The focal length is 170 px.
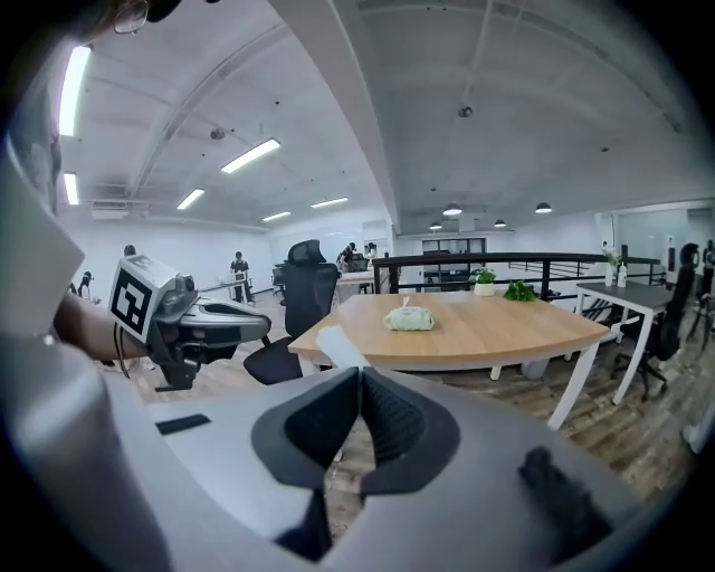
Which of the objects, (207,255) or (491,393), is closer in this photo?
(491,393)

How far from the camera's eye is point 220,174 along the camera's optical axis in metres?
3.172

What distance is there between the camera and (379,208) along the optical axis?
5439mm

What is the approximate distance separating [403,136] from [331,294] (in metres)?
3.620

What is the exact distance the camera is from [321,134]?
2.724m

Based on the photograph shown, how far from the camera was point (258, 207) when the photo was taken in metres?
5.580

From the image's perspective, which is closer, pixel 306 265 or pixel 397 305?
pixel 397 305

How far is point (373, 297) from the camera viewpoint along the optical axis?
44.22 inches

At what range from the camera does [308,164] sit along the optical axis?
12.239 ft

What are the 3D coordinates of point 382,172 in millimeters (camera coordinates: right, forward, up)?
(305, 2049, 1571)

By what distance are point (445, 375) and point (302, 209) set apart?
21.094 ft

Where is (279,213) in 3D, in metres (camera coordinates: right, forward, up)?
(-2.970, 5.604, 2.698)

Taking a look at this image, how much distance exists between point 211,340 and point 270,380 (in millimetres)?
848

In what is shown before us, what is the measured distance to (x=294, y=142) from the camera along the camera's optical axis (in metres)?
2.820

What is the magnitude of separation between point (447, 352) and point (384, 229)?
18.226 feet

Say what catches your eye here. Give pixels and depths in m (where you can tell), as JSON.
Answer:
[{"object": "wipe", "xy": [339, 349]}, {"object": "pack", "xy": [409, 317], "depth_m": 0.563}]

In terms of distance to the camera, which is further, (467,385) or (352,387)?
(467,385)

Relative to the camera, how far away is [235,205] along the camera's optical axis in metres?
4.929
